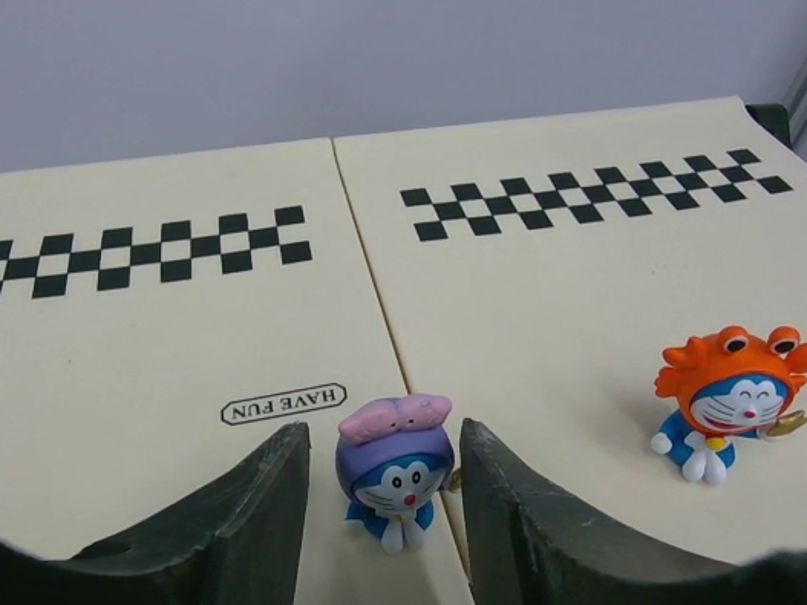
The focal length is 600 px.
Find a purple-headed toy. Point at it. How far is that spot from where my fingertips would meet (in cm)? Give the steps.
Where the fingertips would meet: at (382, 436), depth ≈ 14.9 cm
Purple-headed toy: at (395, 458), depth ≈ 13.7 cm
Ahead = object depth − fingertip depth = 13.7 − 14.9 = -1.2 cm
Right of the fingertips ≈ 0.3 cm
Down from the fingertips ≈ 0.4 cm
Straight-line distance = √(ahead² + right² + down²) = √((-1.2)² + 0.3² + 0.4²) = 1.3 cm
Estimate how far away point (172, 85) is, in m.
0.458
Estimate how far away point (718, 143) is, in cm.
30.4
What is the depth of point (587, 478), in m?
0.180
